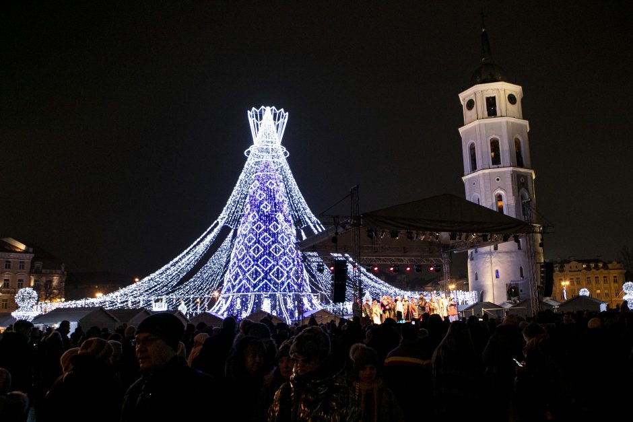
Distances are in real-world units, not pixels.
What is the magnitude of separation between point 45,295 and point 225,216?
45798mm

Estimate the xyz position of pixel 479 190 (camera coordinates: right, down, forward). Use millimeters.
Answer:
(12181, -1557, 38719)

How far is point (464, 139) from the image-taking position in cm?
4097

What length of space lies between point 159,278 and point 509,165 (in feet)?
84.5

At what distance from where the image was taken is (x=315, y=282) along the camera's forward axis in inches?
1169

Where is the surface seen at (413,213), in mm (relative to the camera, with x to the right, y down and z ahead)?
(3477, 72, 18547)

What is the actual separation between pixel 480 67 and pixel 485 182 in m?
10.1

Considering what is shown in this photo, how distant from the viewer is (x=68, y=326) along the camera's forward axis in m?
9.65

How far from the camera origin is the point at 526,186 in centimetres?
3853

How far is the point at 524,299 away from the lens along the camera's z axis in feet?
111

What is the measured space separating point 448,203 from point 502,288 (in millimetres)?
20318

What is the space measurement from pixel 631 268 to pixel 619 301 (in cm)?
543

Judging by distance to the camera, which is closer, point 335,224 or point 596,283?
point 335,224

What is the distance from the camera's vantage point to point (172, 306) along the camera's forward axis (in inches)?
1193

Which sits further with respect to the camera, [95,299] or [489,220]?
[95,299]

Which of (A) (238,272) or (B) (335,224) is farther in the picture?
(A) (238,272)

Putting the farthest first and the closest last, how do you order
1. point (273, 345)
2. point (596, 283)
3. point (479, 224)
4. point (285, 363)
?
1. point (596, 283)
2. point (479, 224)
3. point (273, 345)
4. point (285, 363)

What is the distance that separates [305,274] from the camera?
2530cm

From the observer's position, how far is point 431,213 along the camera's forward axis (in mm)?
18766

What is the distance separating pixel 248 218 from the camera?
25078 millimetres

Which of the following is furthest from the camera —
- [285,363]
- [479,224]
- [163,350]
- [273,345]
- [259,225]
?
[259,225]

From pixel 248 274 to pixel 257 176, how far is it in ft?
15.9

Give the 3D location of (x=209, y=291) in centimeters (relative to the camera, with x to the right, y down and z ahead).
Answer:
(-576, 433, 2802)
